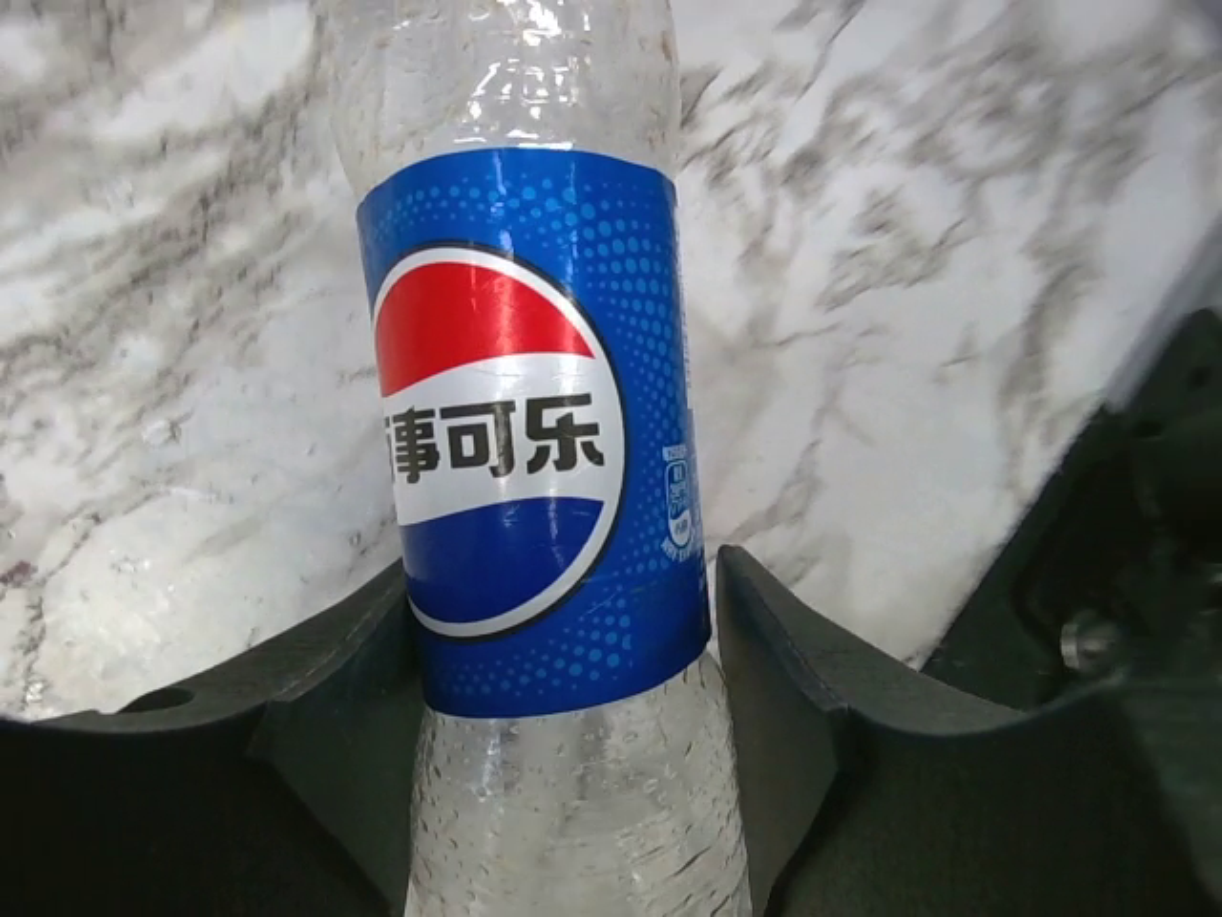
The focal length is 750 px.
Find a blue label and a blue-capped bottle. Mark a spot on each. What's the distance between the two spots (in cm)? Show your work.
Blue label: pixel (524, 266), depth ≈ 9.7 cm
Blue-capped bottle: pixel (506, 128), depth ≈ 9.7 cm
Difference in the image plane ≈ 1.8 cm
Depth difference = 9.7 - 9.7 = 0.0 cm
Total distance = √(difference in the image plane² + depth difference²) = √(1.8² + 0.0²) = 1.8 cm
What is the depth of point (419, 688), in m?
0.120
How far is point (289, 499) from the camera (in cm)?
20.2
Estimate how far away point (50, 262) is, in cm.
19.4
